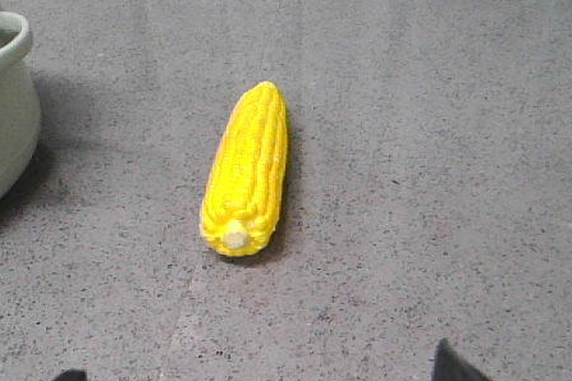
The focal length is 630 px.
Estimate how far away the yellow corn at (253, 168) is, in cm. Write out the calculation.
Actual size ≈ 4.5 cm
Edge pixels: (213, 163), (283, 173)
Size in pixels = √((283 - 213)² + (173 - 163)²) = 71 px
Depth = focal length · actual size / size in pixels = 630 · 4.5 / 71 = 39.9 cm
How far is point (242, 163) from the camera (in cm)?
39.2
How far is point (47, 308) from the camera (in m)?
0.376
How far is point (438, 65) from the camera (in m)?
0.557
